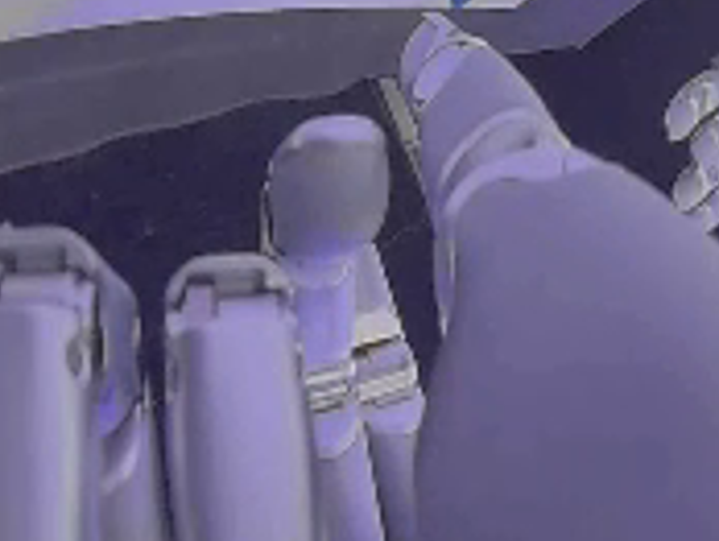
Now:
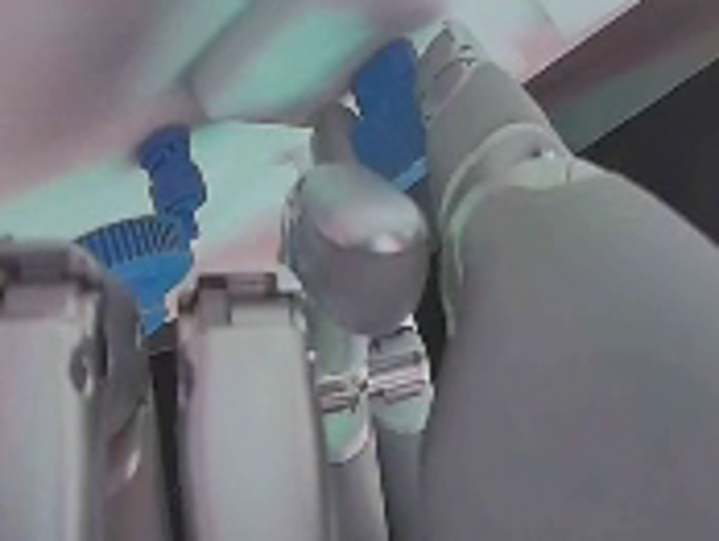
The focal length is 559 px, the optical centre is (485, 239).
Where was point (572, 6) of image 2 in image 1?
out of view
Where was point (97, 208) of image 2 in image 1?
out of view
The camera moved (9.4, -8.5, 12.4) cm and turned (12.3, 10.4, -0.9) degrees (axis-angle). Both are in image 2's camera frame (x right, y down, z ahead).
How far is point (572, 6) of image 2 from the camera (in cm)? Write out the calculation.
Match in image 1: out of view, so can't triangulate
Depth by eye ≈ 18.1 cm
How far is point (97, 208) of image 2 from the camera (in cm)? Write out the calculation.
Match in image 1: out of view, so can't triangulate
Depth by eye ≈ 12.6 cm
